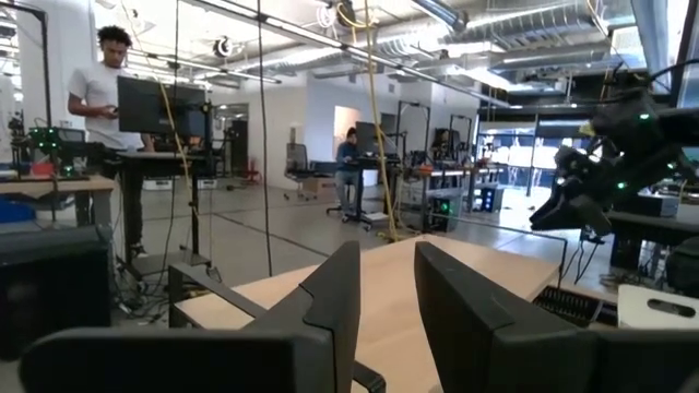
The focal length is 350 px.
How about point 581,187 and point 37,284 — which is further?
point 37,284

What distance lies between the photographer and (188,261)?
286.9 cm

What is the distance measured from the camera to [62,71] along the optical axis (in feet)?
11.701

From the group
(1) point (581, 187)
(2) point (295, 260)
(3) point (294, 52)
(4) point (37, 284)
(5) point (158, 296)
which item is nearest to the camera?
(1) point (581, 187)

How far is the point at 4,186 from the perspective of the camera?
1803 mm

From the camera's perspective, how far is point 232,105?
5915 millimetres

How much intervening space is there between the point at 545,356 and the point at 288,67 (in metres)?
6.403

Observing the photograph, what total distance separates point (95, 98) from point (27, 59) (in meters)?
0.779

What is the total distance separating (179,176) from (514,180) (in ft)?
14.849

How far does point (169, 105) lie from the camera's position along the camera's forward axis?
8.451ft

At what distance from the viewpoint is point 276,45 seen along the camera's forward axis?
18.602 ft

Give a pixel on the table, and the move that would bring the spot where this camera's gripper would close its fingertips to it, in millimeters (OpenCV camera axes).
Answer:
[437,268], offset (10, -3, -26)

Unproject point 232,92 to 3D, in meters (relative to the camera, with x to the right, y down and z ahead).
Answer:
(-2.028, -1.818, 5.938)

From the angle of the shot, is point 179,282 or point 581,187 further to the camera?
point 581,187

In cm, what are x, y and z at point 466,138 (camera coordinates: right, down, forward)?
(178.0, -96.3, 548.6)

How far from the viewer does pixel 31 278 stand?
1.725 metres

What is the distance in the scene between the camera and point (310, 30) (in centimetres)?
459.5

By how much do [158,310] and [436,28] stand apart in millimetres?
4376
